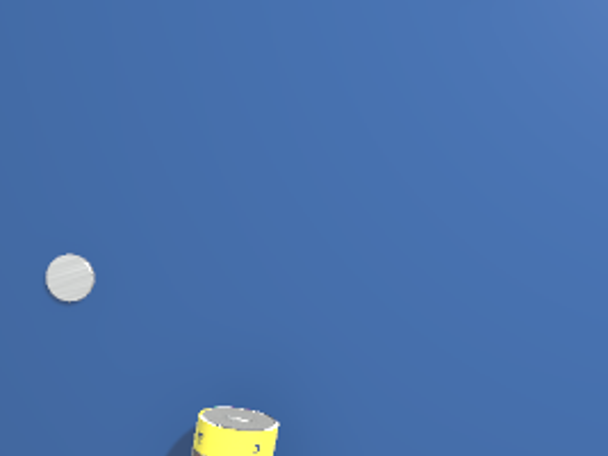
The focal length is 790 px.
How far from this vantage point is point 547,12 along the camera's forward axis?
1.086 feet

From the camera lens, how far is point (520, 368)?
33.3 cm

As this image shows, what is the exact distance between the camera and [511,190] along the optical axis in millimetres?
334

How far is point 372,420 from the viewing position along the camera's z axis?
1.134 ft

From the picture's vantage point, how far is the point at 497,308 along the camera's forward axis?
335mm

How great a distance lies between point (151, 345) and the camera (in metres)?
0.365

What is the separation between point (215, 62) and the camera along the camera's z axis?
1.177 feet
